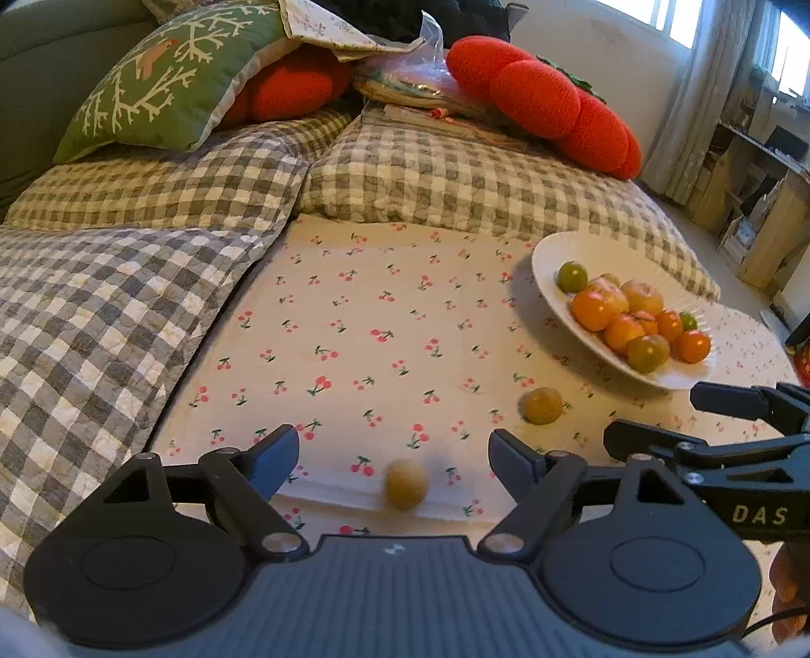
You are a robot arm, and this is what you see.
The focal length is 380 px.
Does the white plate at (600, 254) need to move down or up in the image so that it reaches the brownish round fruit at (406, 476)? Down
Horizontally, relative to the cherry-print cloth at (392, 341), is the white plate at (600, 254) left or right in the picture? Right
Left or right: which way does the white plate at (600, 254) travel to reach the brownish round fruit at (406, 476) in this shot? Left
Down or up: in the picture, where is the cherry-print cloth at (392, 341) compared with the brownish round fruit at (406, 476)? Up
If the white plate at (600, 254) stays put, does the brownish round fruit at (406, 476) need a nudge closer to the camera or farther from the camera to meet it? Farther
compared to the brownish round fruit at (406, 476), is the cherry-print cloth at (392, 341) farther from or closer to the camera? Farther
